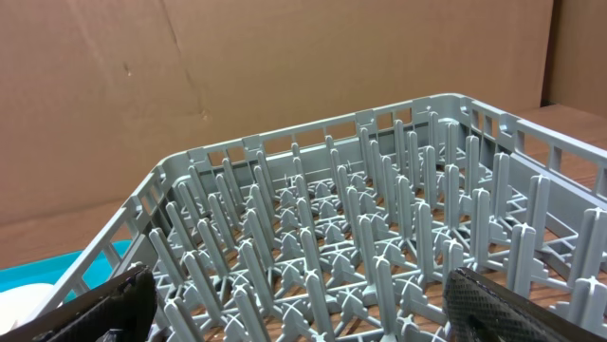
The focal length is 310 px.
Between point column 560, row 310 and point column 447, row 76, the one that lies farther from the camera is point column 447, row 76.
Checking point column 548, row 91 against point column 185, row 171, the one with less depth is point column 185, row 171.
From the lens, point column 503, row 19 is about 54.1 centimeters away.
